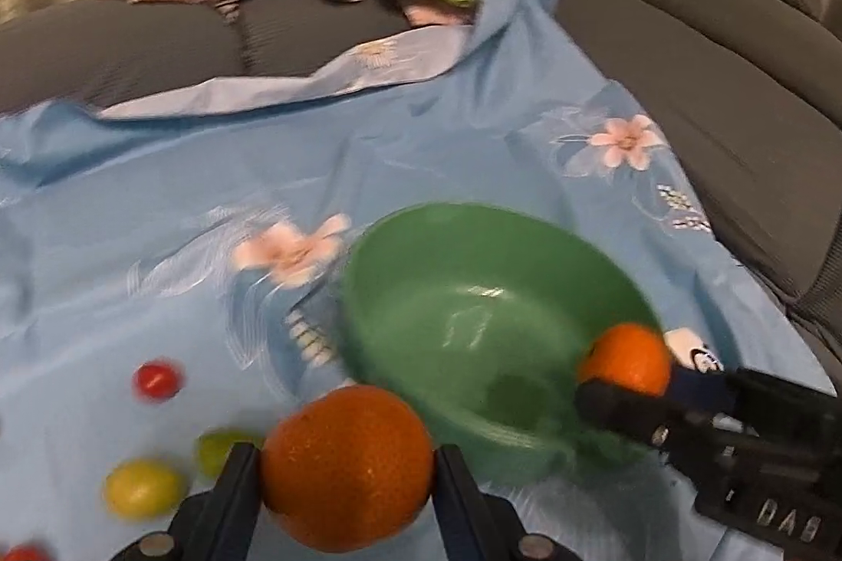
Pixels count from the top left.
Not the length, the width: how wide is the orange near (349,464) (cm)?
4 centimeters
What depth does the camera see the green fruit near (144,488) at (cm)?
22 centimeters
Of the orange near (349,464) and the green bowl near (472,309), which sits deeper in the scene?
the green bowl
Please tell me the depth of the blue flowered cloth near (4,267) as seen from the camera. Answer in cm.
32 centimeters
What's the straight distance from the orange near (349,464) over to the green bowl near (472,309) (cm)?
27 centimeters
